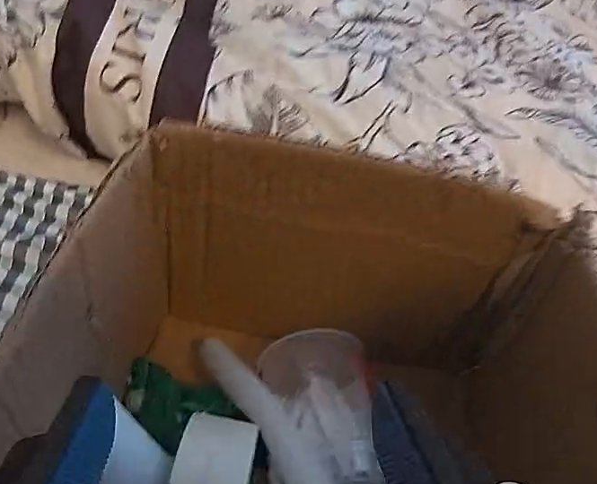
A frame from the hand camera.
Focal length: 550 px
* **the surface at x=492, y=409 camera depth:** 301 millimeters
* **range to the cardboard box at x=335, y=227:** 282 millimeters
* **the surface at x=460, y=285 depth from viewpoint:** 297 millimeters
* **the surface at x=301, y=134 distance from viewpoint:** 394 millimeters
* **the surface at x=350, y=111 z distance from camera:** 422 millimeters
